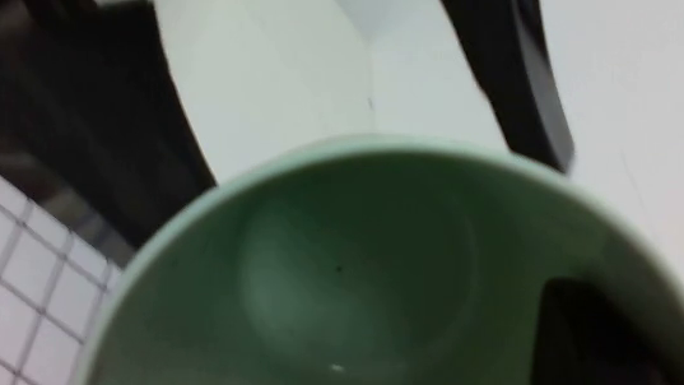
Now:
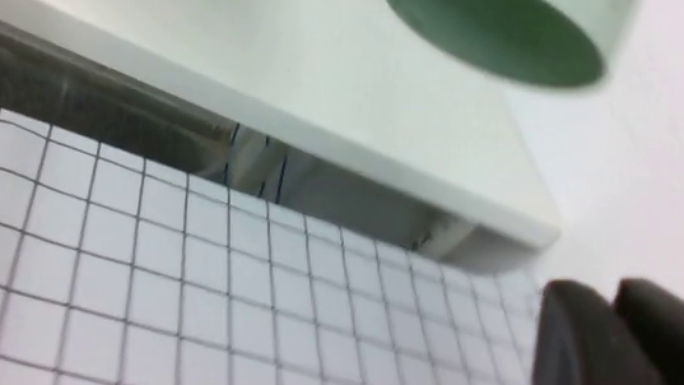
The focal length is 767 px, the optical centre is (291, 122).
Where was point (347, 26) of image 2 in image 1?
[235, 68]
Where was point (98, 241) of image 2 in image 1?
out of view
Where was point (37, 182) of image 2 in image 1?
out of view
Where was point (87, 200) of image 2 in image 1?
out of view
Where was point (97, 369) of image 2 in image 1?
out of view
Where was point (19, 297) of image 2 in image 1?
out of view
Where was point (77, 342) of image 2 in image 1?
out of view
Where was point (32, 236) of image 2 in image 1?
out of view
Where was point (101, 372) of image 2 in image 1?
out of view
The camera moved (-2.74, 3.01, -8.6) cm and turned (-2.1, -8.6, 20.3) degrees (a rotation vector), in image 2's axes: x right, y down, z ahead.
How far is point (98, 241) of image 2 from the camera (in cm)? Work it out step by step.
In image 1: out of view, so can't triangulate
Depth ≈ 54.2 cm
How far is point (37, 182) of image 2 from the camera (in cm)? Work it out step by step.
In image 1: out of view, so can't triangulate
Depth ≈ 54.9 cm
